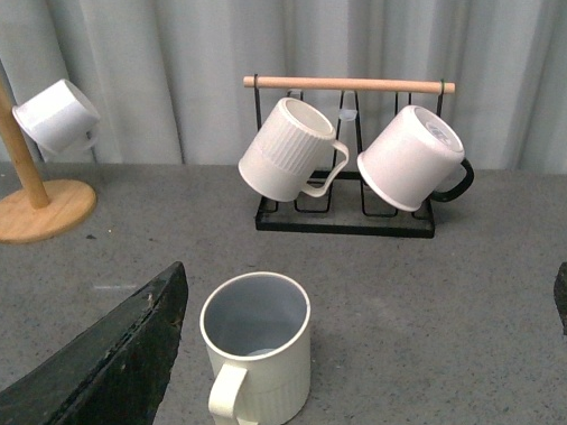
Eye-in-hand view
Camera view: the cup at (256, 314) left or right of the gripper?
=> Left
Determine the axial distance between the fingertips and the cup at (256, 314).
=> 200 mm
